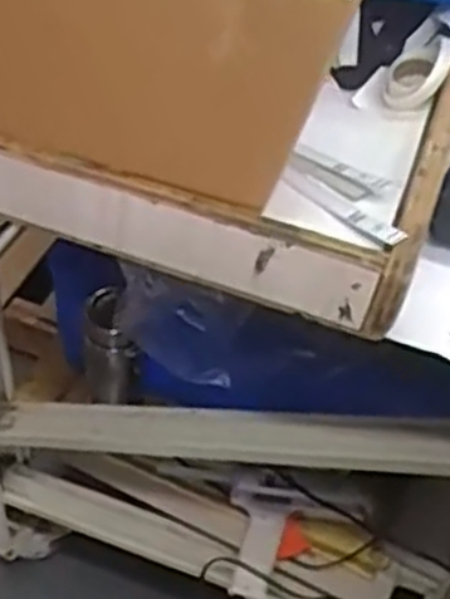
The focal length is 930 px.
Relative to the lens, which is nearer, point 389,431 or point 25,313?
point 389,431

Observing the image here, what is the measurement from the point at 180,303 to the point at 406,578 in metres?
0.424

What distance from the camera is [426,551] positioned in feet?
3.550

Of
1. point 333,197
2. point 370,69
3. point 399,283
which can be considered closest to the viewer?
point 399,283

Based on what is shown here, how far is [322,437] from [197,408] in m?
0.164

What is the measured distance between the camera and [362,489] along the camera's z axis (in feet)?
3.680

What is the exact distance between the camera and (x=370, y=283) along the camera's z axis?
0.606 metres

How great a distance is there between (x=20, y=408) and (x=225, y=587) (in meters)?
0.312

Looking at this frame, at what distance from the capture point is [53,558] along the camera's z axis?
1350mm

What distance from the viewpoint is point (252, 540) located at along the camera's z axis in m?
1.094

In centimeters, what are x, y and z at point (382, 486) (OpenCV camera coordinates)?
(18.6, 22.3, 111.6)

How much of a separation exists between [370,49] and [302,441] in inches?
14.09

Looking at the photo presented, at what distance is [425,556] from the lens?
108.3 cm

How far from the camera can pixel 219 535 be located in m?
1.118

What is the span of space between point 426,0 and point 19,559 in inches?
37.23

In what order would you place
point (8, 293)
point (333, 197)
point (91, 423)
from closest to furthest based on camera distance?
point (333, 197)
point (91, 423)
point (8, 293)

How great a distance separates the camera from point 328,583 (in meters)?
1.088

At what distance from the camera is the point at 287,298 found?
2.096ft

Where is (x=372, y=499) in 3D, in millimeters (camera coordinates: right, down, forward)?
(175, 239, 1121)

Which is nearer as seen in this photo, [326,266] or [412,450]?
[326,266]

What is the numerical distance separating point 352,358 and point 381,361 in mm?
32

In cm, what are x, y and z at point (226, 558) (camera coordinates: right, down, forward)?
(0.2, 30.6, 110.0)

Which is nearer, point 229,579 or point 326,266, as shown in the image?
point 326,266
